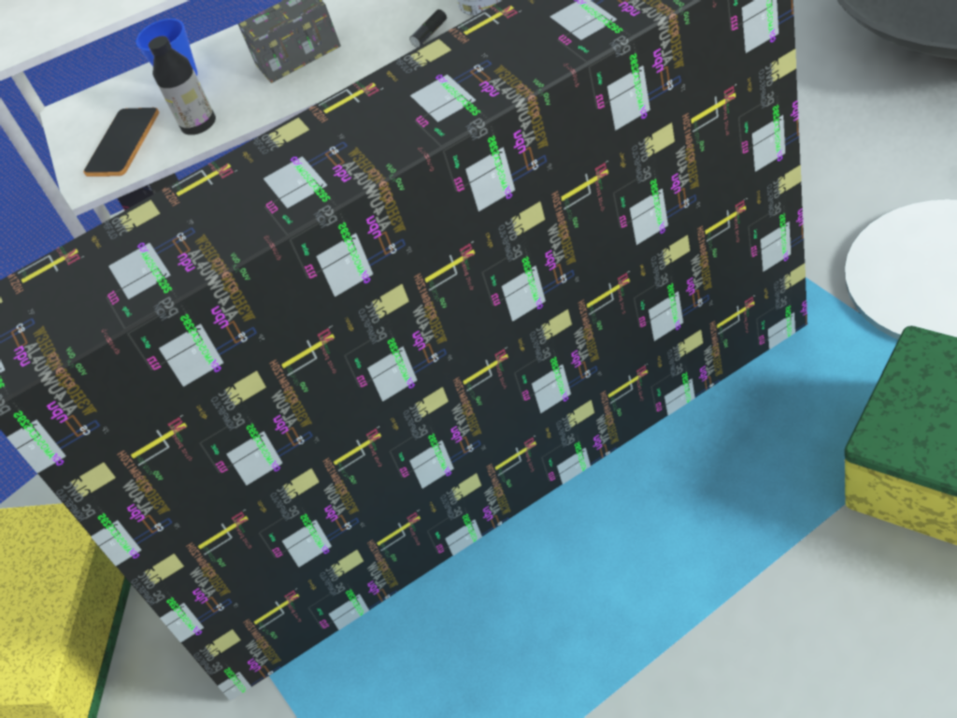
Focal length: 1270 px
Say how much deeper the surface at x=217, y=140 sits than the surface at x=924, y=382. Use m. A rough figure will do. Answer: 1.41 m
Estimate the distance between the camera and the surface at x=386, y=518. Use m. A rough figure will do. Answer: 0.49 m
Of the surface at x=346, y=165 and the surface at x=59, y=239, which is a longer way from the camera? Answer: the surface at x=59, y=239
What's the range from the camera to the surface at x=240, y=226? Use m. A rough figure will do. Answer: 0.39 m
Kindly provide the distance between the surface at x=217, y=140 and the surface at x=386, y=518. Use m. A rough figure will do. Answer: 1.50 m
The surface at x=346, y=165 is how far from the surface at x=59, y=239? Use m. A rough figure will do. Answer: 1.98 m
